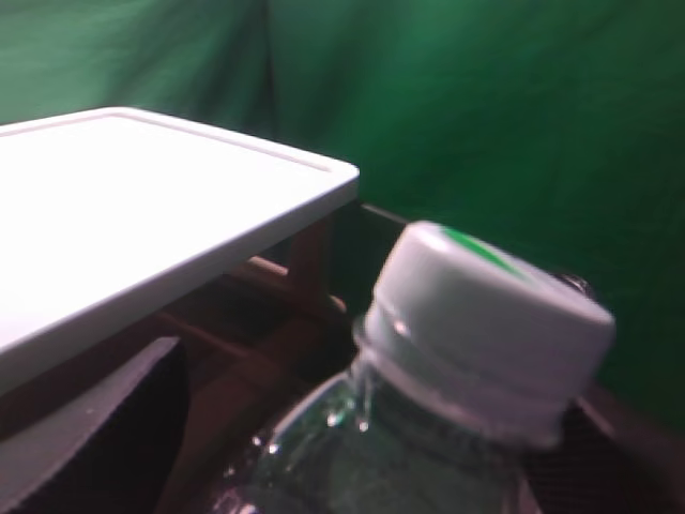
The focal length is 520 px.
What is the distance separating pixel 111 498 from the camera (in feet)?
0.280

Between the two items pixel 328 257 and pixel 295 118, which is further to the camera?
pixel 295 118

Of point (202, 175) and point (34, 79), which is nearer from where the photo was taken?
point (202, 175)

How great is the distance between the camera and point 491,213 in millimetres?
489

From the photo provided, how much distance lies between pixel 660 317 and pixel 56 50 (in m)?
0.534

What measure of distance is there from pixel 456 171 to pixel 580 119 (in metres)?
0.113

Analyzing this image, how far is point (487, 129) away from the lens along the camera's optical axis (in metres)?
0.461

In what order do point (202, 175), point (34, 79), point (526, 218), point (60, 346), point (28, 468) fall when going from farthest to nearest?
point (526, 218)
point (34, 79)
point (202, 175)
point (60, 346)
point (28, 468)

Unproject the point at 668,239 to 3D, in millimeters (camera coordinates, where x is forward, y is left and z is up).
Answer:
(422, -258, 0)

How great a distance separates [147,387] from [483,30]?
416mm

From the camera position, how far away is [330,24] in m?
0.507

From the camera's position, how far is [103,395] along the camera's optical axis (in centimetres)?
9.1

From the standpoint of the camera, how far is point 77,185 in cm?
28.0

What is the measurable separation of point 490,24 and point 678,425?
38.7 centimetres

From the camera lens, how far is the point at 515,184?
0.468 metres

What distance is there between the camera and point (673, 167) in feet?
1.317

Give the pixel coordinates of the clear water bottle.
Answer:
(487, 321)

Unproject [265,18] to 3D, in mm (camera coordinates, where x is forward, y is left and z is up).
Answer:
(543, 79, 226)
